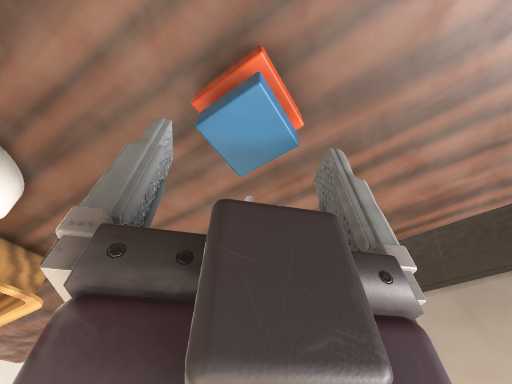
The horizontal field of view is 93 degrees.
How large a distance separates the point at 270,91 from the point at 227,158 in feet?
0.176

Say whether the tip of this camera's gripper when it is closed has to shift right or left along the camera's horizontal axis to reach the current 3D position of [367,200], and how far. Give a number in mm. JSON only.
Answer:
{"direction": "right", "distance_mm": 59}

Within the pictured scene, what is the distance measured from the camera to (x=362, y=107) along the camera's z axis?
20.8cm

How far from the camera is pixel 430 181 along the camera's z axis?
0.861 feet

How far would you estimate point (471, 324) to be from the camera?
1.772 m

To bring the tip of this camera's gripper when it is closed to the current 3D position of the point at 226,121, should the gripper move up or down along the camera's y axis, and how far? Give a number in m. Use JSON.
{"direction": "up", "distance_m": 0.020}

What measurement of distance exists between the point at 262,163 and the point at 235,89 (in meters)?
0.053

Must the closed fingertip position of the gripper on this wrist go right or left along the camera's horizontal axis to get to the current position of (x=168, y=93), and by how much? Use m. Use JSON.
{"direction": "left", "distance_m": 0.067}

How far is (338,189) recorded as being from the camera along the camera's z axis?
0.126 m

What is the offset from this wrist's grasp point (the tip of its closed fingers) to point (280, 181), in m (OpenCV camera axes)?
(0.030, 0.014, 0.105)

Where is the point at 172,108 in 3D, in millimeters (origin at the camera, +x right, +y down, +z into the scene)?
(-71, -71, 208)

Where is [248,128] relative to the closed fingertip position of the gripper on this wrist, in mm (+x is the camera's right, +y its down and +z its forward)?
(-1, -17, 4)

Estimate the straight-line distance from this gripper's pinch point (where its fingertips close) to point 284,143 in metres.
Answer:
0.028

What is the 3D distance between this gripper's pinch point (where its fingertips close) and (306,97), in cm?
8.4

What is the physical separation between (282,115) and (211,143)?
5.1cm

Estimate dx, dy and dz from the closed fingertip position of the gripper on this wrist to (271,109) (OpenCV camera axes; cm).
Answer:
(1.4, -2.6, -0.4)

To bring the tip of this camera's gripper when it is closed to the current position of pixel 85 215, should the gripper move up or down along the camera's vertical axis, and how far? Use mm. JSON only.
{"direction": "down", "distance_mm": 33}

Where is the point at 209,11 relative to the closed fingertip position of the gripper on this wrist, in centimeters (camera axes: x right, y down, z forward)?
(-2.7, -9.6, 0.7)

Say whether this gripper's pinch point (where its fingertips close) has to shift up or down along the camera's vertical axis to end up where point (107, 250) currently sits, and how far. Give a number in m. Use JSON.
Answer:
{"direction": "down", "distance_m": 0.040}

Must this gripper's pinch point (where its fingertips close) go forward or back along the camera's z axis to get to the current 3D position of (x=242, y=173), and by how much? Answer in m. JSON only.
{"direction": "forward", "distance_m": 0.029}
